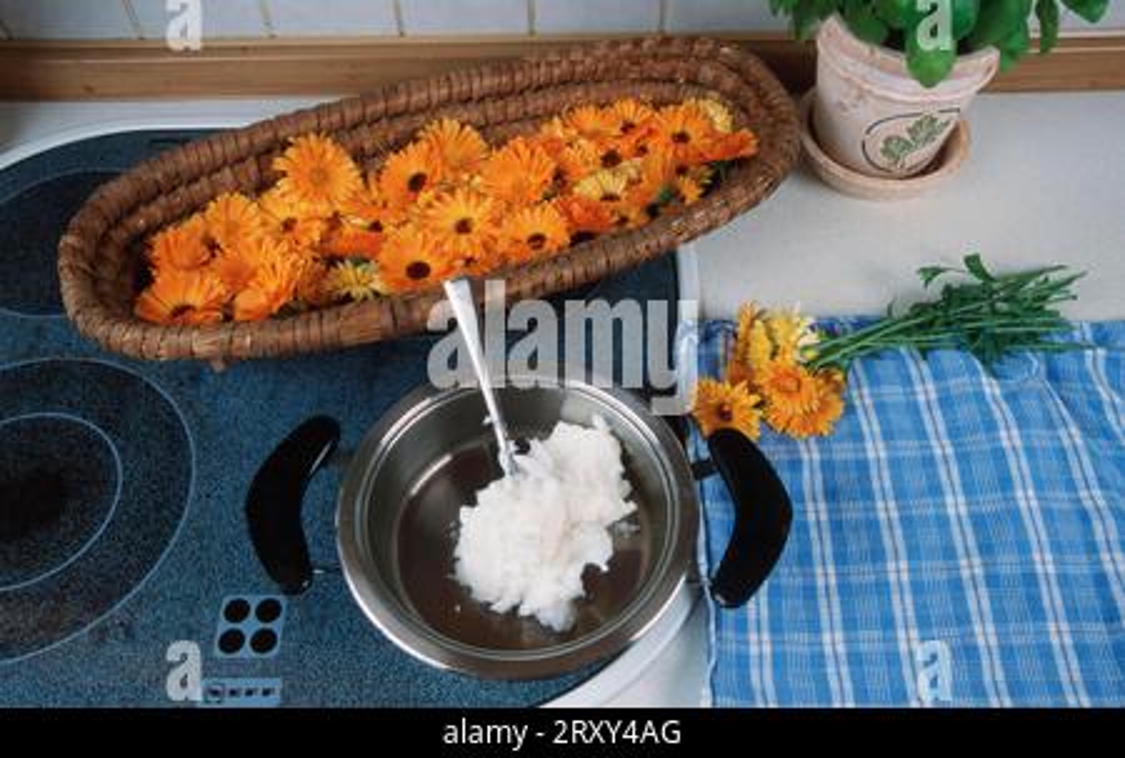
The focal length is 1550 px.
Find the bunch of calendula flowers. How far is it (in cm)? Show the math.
Position in the image: (938, 323)
Endpoints: (693, 404), (1078, 273)
Apparent size = √((1078 − 693)² + (404 − 273)²) = 407 px
True size ≈ 26.6 cm
Distance from the camera = focal length × true size / apparent size = 1550 × 26.6 / 407 = 101.3 cm
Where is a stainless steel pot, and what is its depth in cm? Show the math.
Position in the image: (448, 479)
Endpoints: (248, 519), (783, 529)
Apparent size = √((783 − 248)² + (529 − 519)²) = 535 px
True size ≈ 32.1 cm
Distance from the camera = focal length × true size / apparent size = 1550 × 32.1 / 535 = 93.0 cm
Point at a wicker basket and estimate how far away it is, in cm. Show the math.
Position in the image: (388, 128)
Endpoints: (63, 278), (783, 93)
Apparent size = √((783 − 63)² + (278 − 93)²) = 743 px
True size ≈ 50.7 cm
Distance from the camera = focal length × true size / apparent size = 1550 × 50.7 / 743 = 105.8 cm
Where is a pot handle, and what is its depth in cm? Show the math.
Position in the image: (288, 501)
Endpoints: (273, 579), (306, 421)
Apparent size = √((306 − 273)² + (579 − 421)²) = 161 px
True size ≈ 9.3 cm
Distance from the camera = focal length × true size / apparent size = 1550 × 9.3 / 161 = 89.5 cm
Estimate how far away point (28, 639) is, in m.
0.93
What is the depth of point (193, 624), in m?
0.93
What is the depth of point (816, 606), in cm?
92.8
